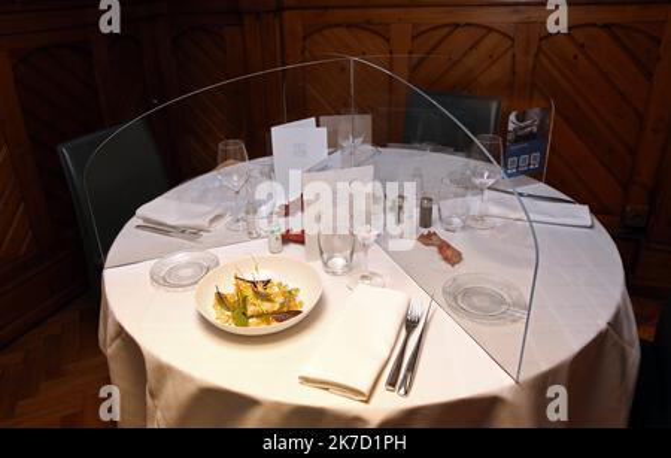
- the white plate with salad @ <258, 294> end-to-end length (cm): 26
- est. length of the dinner plate @ <269, 270> (cm): 27
- closer: the dinner plate @ <269, 270> or the folded napkin @ <358, 343>: folded napkin
